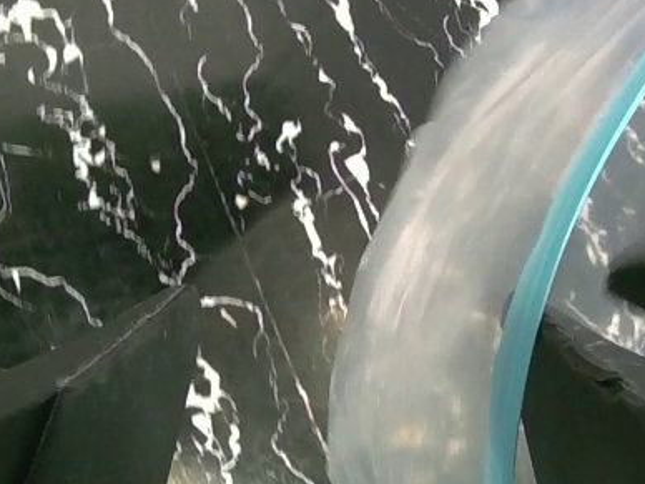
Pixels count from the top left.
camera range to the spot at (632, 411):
8.1 centimeters
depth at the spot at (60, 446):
8.6 centimeters
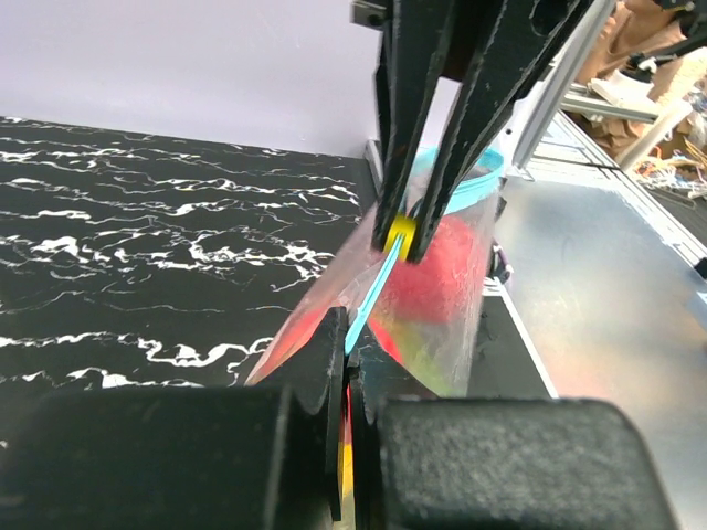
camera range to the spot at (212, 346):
40.3 centimeters
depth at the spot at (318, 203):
60.4 centimeters
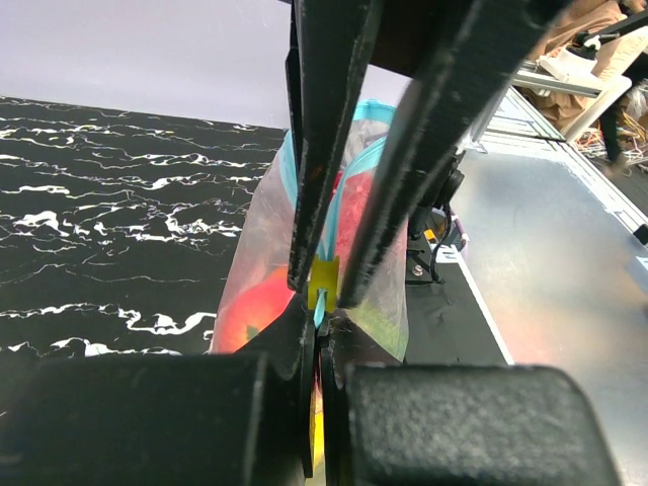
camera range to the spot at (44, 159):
50.3 centimeters
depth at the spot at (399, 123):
8.7 centimeters
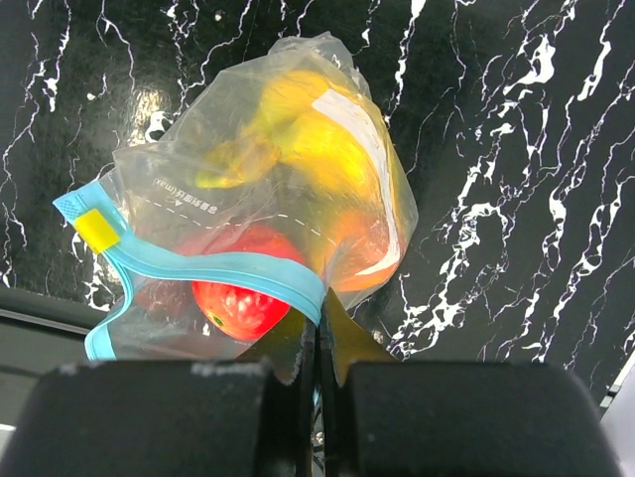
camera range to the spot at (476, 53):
34.0 centimeters
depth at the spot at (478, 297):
41.5 centimeters
